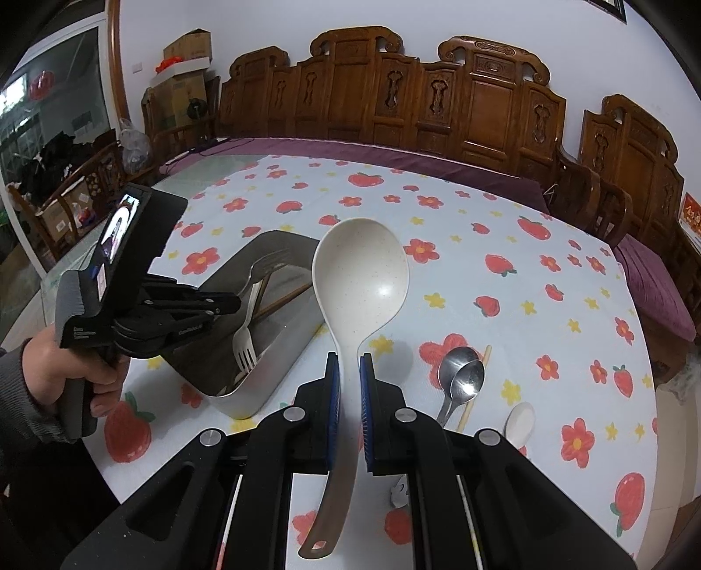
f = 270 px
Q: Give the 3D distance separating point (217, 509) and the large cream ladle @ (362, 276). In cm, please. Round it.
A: 12 cm
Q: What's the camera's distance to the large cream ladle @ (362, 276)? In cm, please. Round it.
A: Its depth is about 14 cm.
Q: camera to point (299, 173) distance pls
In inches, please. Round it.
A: Close to 24 in.
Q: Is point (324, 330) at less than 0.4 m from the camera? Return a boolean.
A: True
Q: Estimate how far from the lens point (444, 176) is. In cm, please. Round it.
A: 89 cm or so.
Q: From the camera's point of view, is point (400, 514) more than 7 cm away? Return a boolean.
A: True
